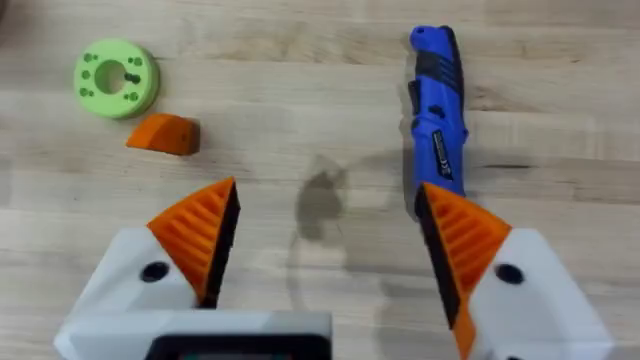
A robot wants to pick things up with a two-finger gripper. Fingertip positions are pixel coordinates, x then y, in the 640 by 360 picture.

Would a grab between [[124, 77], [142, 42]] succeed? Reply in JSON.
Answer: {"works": true}

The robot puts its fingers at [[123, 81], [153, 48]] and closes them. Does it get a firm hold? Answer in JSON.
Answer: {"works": true}

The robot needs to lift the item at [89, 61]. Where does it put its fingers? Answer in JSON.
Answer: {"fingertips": [[121, 80], [126, 34]]}

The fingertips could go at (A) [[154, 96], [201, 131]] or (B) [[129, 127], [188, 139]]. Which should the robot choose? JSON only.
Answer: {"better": "B", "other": "slips"}

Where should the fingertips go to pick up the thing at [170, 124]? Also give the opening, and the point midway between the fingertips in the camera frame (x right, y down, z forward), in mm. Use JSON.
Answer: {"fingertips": [[155, 102], [163, 166]], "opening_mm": 63, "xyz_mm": [-160, -39, 355]}

